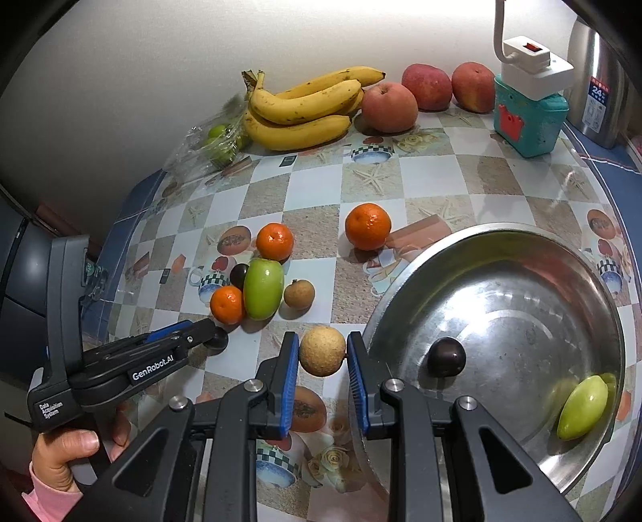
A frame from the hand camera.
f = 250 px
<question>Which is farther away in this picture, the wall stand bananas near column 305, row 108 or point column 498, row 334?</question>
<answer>The wall stand bananas near column 305, row 108.</answer>
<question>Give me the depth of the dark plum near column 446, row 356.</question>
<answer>142 millimeters.</answer>
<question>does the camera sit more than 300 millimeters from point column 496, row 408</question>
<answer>No.</answer>
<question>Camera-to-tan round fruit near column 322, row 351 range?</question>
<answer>111 millimeters.</answer>
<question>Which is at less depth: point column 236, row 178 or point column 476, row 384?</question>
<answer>Point column 476, row 384.</answer>
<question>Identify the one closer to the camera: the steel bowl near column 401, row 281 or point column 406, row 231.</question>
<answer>The steel bowl near column 401, row 281.</answer>
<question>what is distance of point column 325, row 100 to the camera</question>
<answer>256 millimeters.</answer>
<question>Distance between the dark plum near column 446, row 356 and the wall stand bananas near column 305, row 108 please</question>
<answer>314 millimeters.</answer>
